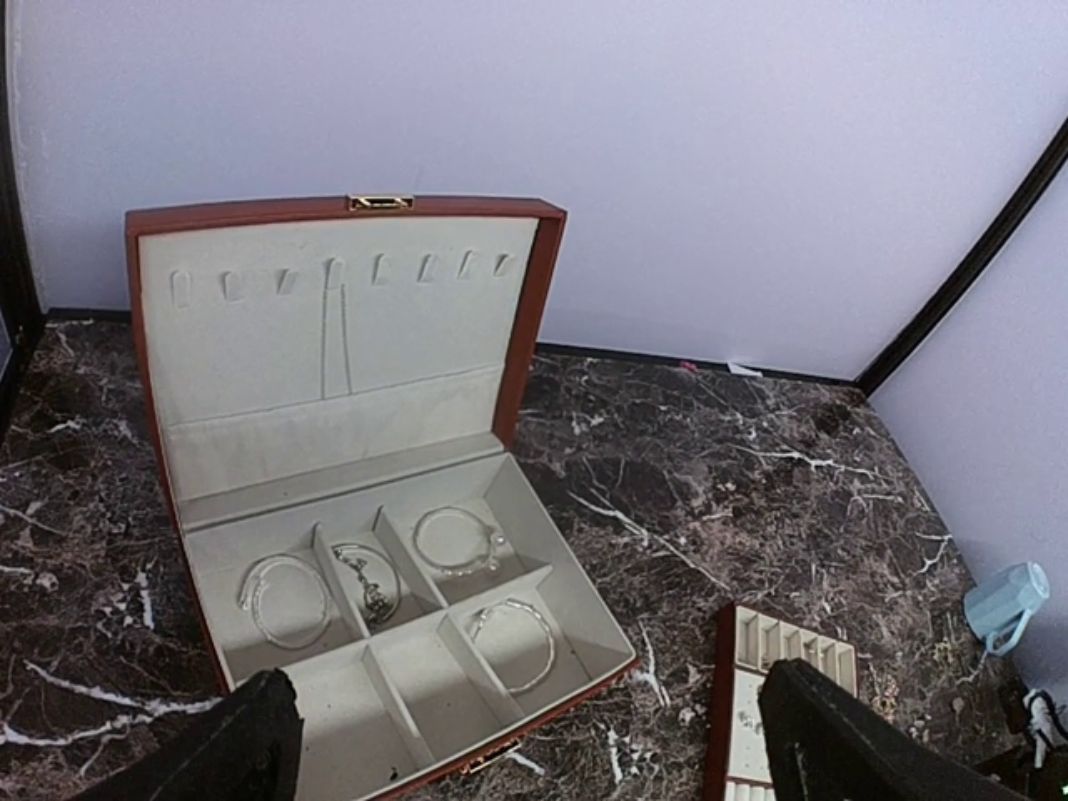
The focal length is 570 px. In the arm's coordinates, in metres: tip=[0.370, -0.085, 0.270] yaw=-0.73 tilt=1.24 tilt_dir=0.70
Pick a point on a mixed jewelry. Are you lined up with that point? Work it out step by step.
Mixed jewelry: at (484, 559)
Spot straight below the gripper: below the picture
Error right in the picture ≈ 0.066 m
Error up in the picture ≈ 0.177 m
Picture right, in the arm's axes = (cos(yaw), sin(yaw)) = (cos(-0.73), sin(-0.73)) = (0.745, -0.667)
Picture up, in the arm's axes = (-sin(yaw), cos(yaw)) = (0.667, 0.745)
Move = error right × picture right + error up × picture up = 0.066 × (0.745, -0.667) + 0.177 × (0.667, 0.745) = (0.167, 0.088) m
New position = tip + move = (0.370, -0.085) + (0.167, 0.088) = (0.537, 0.003) m
Length of the move = √(0.167² + 0.088²) = 0.189 m
Lined up (within 0.02 m)? 0.189 ≥ 0.02, so no
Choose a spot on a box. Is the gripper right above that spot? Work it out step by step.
Box: at (336, 346)
Spot straight below the gripper: below the picture
Error right in the picture ≈ -0.064 m
Error up in the picture ≈ 0.203 m
Picture right, in the arm's axes = (cos(yaw), sin(yaw)) = (cos(-0.73), sin(-0.73)) = (0.745, -0.667)
Picture up, in the arm's axes = (-sin(yaw), cos(yaw)) = (0.667, 0.745)
Move = error right × picture right + error up × picture up = -0.064 × (0.745, -0.667) + 0.203 × (0.667, 0.745) = (0.088, 0.194) m
New position = tip + move = (0.370, -0.085) + (0.088, 0.194) = (0.458, 0.109) m
Length of the move = √(0.088² + 0.194²) = 0.213 m
Lined up (within 0.02 m)? 0.213 ≥ 0.02, so no
